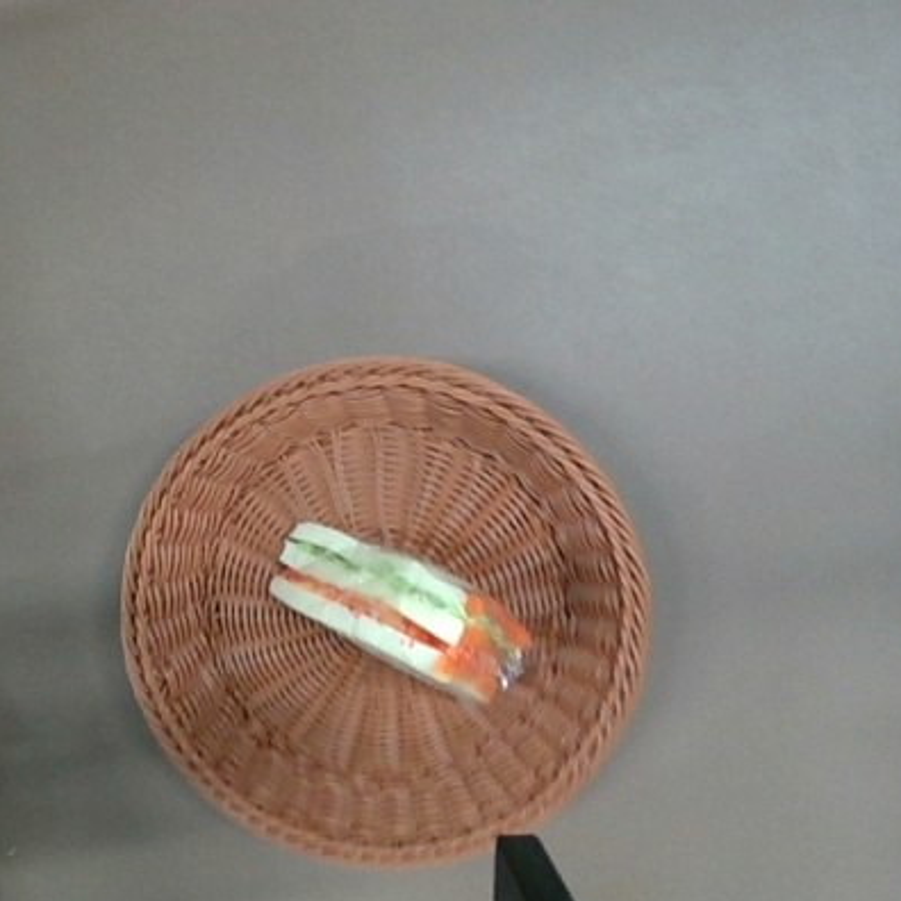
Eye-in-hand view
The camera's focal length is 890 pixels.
the basket @ (208, 683) observed depth - 541 mm
the sandwich @ (401, 608) z-depth - 437 mm
the basket @ (208, 683) measured width - 292 mm
